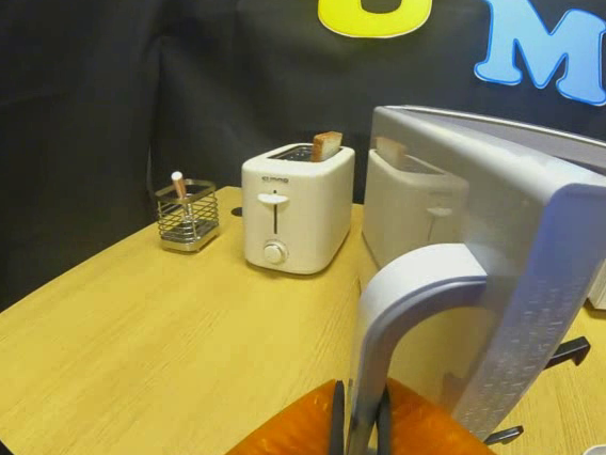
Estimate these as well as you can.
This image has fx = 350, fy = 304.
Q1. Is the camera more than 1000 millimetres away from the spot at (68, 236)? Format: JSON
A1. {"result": false}

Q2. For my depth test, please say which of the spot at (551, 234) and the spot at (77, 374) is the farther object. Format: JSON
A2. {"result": "spot at (77, 374)"}

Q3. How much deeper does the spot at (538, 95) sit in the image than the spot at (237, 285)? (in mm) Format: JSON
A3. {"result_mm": 156}

